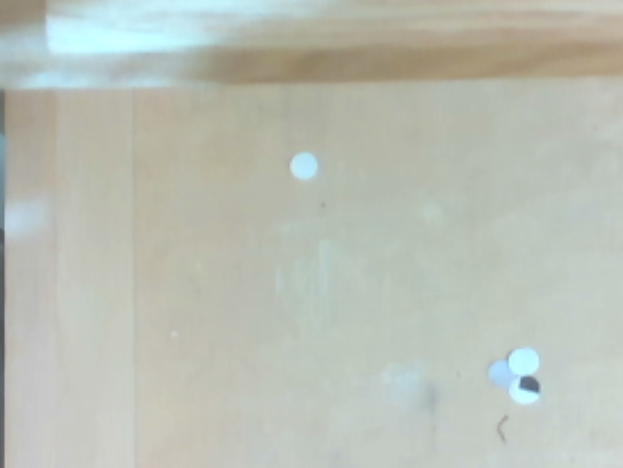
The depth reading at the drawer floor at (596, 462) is 390 mm.
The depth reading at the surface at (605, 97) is 398 mm.
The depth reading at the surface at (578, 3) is 216 mm.
